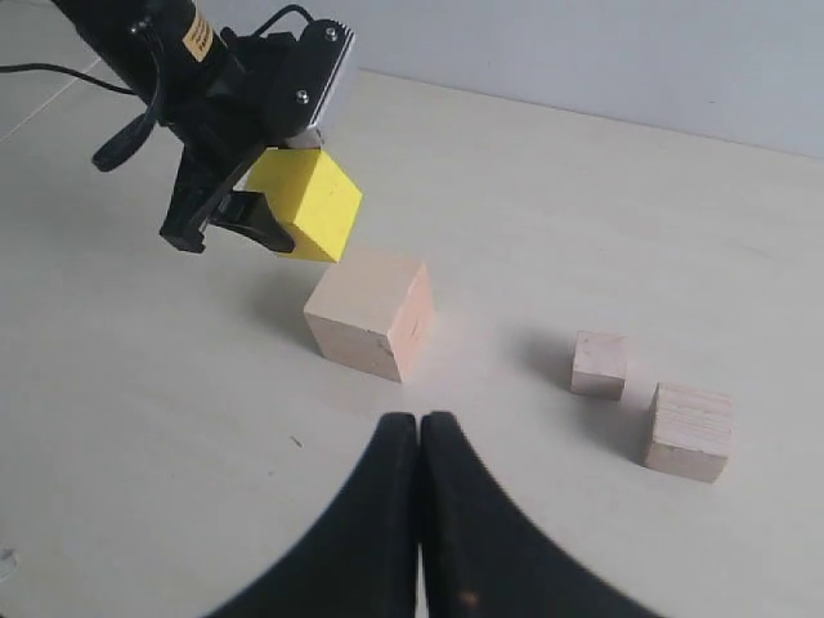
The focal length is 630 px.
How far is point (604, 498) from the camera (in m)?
0.479
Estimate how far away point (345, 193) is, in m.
0.420
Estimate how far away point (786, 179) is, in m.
0.637
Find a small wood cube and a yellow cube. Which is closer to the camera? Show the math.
Small wood cube: at (367, 312), depth ≈ 51.6 cm
Yellow cube: at (313, 198), depth ≈ 39.6 cm
Compare the depths: 39.6 < 51.6
Closer: yellow cube
